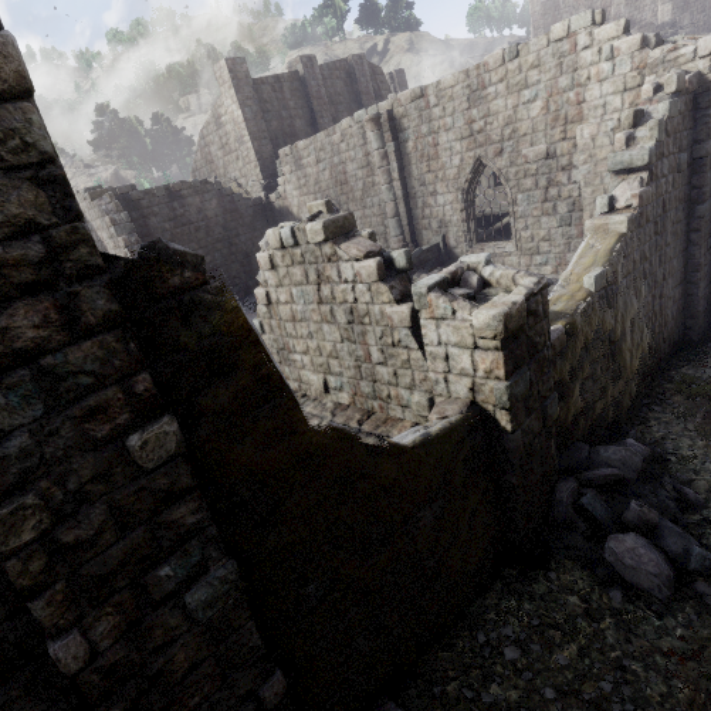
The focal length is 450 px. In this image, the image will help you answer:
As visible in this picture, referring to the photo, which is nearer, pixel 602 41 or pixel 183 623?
pixel 183 623

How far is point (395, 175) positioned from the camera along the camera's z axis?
18.2m

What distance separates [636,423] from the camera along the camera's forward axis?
1048 cm

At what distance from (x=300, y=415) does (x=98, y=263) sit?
2.30 meters

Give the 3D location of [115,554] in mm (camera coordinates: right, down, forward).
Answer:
(-1756, 1449, 3199)

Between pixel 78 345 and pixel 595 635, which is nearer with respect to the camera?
pixel 78 345

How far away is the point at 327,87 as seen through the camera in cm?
2807

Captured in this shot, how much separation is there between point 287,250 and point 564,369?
5.74 m

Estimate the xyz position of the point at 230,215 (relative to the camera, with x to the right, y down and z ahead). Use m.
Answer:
(-6.84, -7.63, 24.40)

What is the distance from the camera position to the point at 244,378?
13.3 feet

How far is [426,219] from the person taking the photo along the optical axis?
18.5 metres

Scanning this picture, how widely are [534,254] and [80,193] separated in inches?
709

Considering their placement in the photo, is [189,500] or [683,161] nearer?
[189,500]

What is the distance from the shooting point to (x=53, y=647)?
2947mm

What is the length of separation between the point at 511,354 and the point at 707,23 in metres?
78.5

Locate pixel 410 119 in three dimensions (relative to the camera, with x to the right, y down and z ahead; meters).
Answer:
(2.00, -8.74, 17.13)

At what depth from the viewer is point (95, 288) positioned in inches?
117

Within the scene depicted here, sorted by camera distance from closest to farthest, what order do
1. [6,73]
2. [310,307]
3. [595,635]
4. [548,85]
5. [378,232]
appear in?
[6,73] → [595,635] → [310,307] → [548,85] → [378,232]

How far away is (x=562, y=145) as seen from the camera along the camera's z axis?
14.0 meters

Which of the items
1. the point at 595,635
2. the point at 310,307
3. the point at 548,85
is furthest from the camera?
the point at 548,85

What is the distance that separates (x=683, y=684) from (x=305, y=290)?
8.19 meters

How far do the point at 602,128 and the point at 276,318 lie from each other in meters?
10.5

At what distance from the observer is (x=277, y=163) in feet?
77.3
